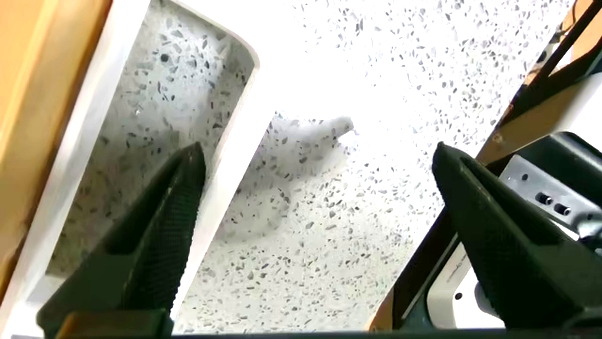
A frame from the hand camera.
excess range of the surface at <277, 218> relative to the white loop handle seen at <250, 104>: 5.3cm
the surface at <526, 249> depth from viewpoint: 7.4cm
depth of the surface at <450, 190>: 10.8cm
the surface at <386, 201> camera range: 17.8cm
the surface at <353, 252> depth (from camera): 18.3cm
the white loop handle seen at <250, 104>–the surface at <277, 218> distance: 7.3cm
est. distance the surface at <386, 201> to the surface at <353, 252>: 3.7cm
